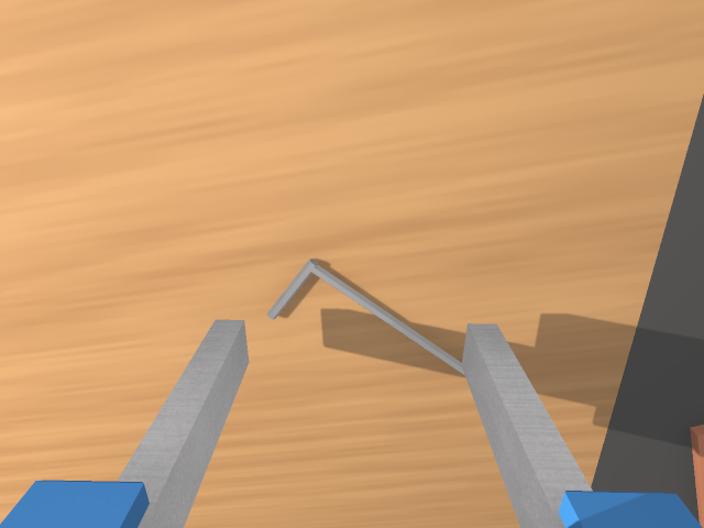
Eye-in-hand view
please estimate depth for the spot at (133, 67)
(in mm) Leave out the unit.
123

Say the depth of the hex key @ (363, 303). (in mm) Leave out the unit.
150

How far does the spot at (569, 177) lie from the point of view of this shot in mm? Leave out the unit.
131

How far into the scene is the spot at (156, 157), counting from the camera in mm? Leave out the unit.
134

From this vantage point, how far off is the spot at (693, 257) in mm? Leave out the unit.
140

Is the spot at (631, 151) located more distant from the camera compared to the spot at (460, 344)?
Nope.

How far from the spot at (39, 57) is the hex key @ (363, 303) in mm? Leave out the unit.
126

